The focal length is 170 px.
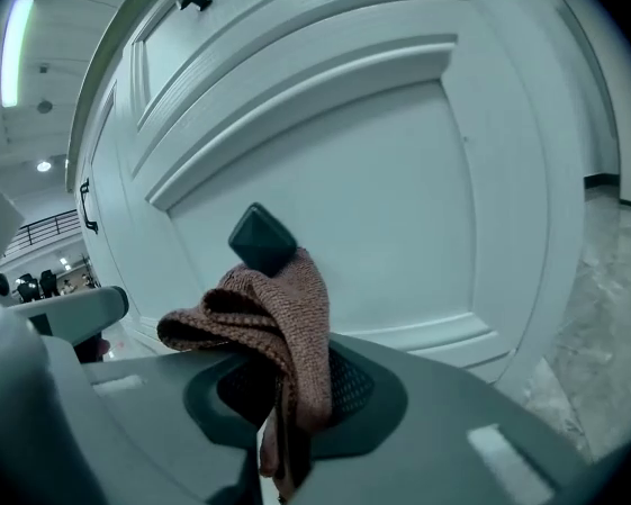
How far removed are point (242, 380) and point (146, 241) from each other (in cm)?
16.8

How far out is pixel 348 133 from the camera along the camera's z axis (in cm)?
6.4

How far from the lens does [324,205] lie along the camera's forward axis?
7.9cm

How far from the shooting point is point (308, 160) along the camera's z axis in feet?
0.238

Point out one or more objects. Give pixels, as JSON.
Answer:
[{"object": "cloth", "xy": [272, 322]}]

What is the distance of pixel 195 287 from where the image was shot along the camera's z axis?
0.129 meters

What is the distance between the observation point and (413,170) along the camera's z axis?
6.3 centimetres

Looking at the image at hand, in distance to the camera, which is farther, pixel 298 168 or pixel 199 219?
pixel 199 219

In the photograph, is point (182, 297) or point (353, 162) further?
point (182, 297)

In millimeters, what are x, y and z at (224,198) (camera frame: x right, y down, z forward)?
(-54, -32, 90)

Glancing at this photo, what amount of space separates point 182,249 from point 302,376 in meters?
0.128

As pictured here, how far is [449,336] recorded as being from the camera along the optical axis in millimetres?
82

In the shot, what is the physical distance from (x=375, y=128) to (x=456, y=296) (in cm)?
9.4

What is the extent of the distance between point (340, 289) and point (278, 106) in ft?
0.320

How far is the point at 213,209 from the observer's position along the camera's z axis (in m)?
0.096

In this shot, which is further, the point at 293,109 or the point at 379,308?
the point at 379,308

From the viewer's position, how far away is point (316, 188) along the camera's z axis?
7.7cm

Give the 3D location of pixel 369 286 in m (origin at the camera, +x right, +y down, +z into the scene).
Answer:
(0.029, 0.018, 0.088)
